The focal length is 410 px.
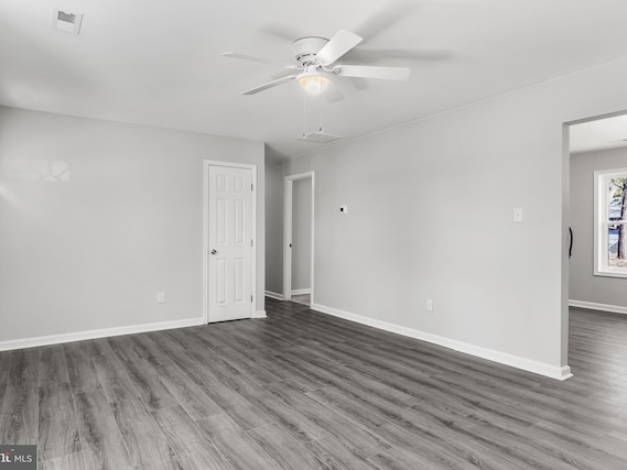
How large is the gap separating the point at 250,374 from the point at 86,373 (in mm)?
1379

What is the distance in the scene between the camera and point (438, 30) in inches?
98.8

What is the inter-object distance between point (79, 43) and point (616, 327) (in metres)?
6.34

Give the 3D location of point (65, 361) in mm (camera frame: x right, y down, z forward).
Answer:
(-2272, 1161, 3713)

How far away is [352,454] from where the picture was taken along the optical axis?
217cm

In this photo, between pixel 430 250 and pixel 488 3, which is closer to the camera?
pixel 488 3

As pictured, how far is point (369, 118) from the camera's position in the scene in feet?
14.7

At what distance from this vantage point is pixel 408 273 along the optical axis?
4666 mm

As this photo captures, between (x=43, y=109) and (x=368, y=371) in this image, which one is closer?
(x=368, y=371)

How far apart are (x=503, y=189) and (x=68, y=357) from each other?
4355 mm

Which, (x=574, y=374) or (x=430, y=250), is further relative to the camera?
(x=430, y=250)

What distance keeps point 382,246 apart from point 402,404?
2.46 metres

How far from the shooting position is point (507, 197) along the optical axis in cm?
369

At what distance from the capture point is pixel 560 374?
10.8ft

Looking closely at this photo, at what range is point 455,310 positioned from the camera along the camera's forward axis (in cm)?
413

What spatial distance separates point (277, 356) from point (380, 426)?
5.33 ft

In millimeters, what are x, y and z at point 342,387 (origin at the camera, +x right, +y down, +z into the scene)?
(218, 1170, 3098)

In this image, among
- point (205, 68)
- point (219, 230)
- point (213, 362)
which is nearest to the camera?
point (205, 68)

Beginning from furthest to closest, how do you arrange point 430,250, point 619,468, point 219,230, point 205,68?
1. point 219,230
2. point 430,250
3. point 205,68
4. point 619,468

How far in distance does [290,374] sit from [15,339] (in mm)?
2941

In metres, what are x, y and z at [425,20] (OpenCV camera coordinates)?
(0.66, -1.26, 2.39)

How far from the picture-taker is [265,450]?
2.21 m

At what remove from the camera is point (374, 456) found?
2.15 m
